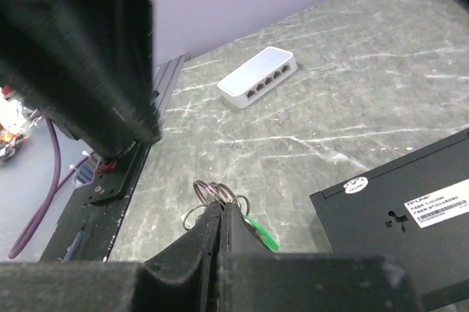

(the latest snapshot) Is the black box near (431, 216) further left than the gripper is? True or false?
False
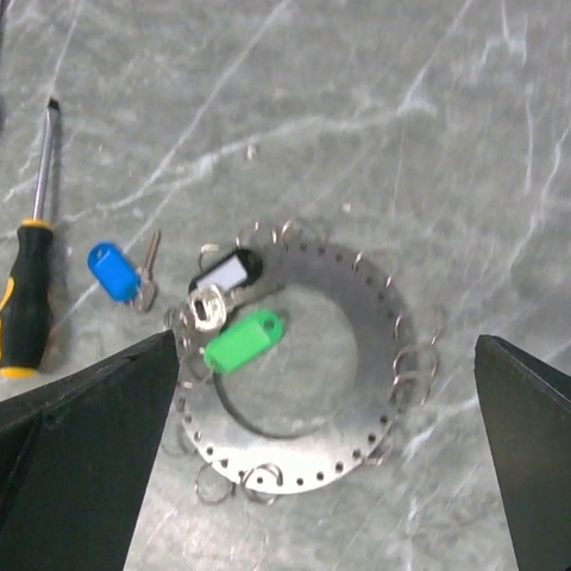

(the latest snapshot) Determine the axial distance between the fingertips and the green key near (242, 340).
8.2 cm
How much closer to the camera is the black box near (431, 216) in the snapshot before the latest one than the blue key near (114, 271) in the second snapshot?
13.0 cm
